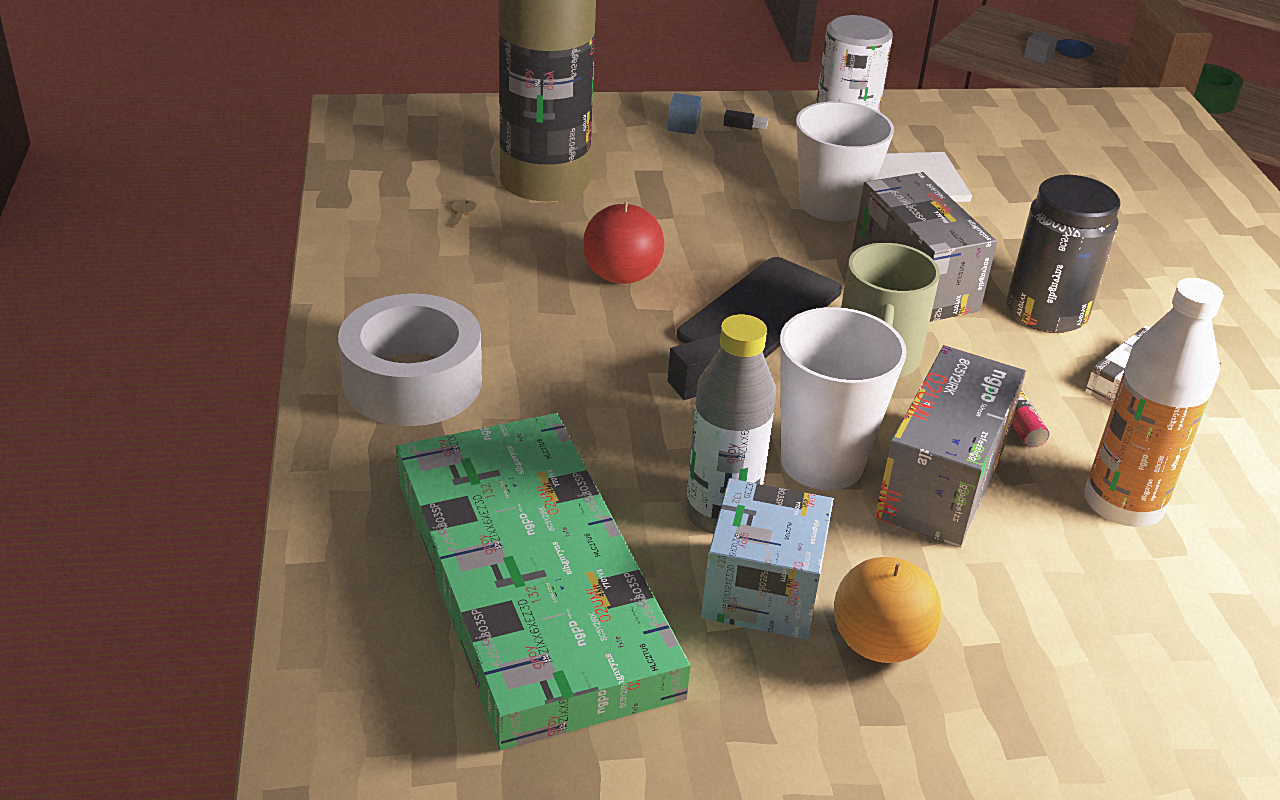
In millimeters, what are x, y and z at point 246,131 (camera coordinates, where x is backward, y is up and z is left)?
(-2952, 554, 812)

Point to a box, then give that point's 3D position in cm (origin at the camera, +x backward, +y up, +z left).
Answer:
(538, 581), at (-93.5, -11.9, 6.6)

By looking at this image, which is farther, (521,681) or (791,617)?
(791,617)

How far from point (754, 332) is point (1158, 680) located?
0.351 metres

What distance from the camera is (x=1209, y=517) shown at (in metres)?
1.070

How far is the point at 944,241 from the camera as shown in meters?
1.212

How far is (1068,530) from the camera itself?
1.050 metres

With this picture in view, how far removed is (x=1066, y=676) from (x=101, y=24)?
3003 millimetres

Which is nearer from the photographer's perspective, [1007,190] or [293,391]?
[293,391]

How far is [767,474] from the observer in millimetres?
1081

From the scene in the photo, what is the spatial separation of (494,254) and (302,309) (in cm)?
18.3

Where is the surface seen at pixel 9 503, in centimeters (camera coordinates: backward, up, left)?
(-206.7, -15.0, 91.1)

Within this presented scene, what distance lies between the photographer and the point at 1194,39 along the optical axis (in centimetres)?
235.7

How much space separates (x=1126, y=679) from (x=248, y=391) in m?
1.664

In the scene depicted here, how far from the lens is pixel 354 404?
111.2cm

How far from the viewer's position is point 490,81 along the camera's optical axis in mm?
3186

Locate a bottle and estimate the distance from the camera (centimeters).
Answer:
(1157, 410), 99.2 centimeters

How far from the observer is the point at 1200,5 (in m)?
2.506

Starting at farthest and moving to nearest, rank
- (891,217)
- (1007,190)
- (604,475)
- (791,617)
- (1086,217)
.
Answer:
(1007,190) > (891,217) > (1086,217) > (604,475) > (791,617)
